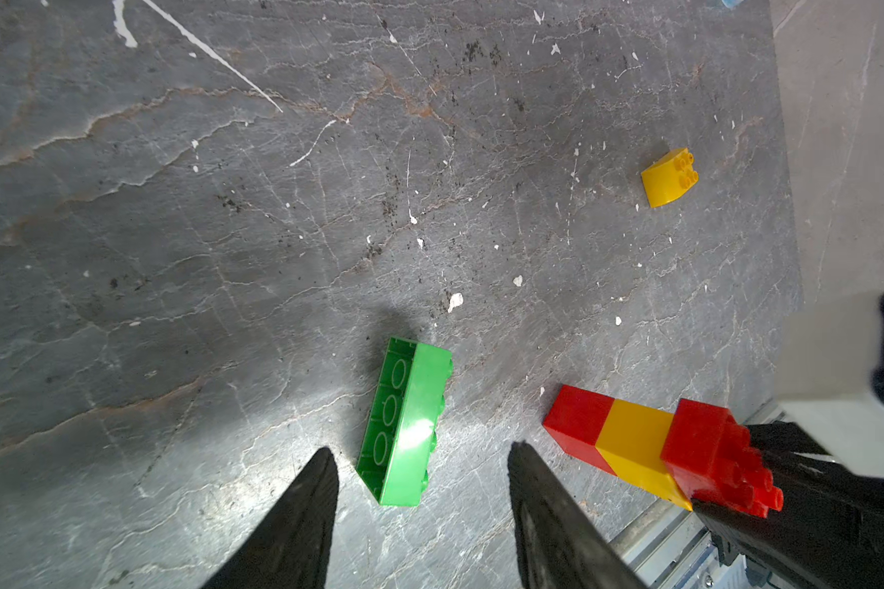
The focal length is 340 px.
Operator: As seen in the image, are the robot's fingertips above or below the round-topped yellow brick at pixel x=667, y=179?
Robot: below
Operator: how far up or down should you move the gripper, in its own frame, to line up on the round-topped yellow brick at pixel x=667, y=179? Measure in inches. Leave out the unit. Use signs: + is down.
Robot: -1.1
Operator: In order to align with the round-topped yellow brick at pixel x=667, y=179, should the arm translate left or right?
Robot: right
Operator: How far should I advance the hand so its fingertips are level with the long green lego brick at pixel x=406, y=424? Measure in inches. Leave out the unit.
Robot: 1.6
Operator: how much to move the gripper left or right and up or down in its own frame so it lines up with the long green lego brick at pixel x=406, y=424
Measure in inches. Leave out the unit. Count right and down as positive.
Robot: -0.3, 1.1
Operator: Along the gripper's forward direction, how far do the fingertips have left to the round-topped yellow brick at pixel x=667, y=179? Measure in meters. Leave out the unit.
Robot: 0.233
